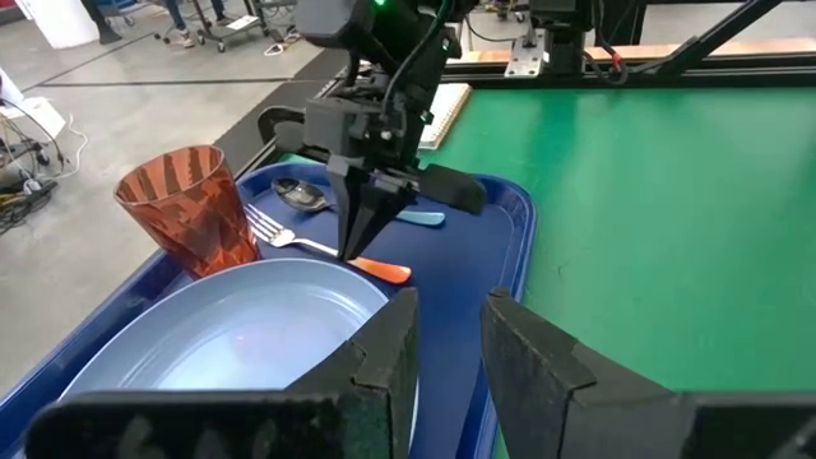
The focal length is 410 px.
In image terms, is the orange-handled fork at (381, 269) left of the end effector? Yes
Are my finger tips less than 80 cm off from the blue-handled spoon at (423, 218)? Yes
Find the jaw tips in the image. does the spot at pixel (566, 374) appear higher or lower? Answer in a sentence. The spot at pixel (566, 374) is lower in the image.
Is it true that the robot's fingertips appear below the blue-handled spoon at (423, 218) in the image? Yes.
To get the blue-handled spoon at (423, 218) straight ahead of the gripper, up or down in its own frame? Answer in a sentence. In the end effector's frame, the vertical direction toward the blue-handled spoon at (423, 218) is down.
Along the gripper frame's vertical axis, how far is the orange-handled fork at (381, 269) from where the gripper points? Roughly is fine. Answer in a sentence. The up/down move of the end effector in its own frame that lines it up with the orange-handled fork at (381, 269) is 4 in down.
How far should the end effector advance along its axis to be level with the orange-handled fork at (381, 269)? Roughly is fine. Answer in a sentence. The axial distance from the jaws to the orange-handled fork at (381, 269) is 10 in.
